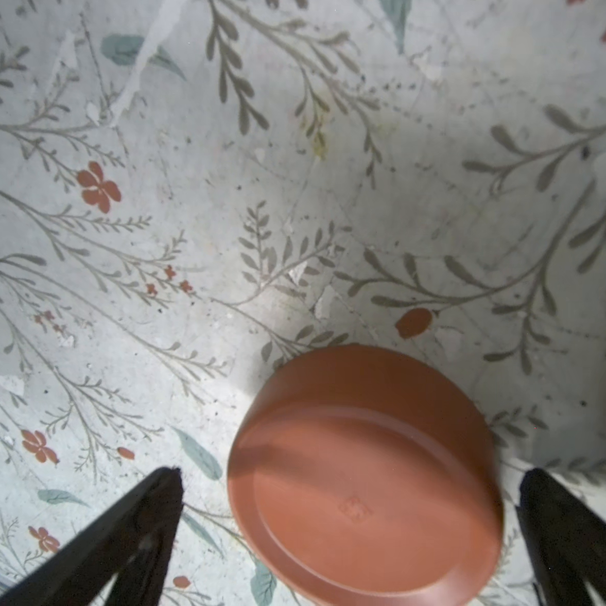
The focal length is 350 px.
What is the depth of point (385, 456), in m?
0.085
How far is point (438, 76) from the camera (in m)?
0.078
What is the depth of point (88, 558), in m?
0.063
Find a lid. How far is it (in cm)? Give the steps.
Location: (372, 505)
Edges: (227, 475), (497, 475)
Span in the image = 497 - 227 = 270 px
Real span ≈ 7.5 cm
Distance from the camera = focal length * real span / span in the image = 350 * 7.5 / 270 = 9.7 cm
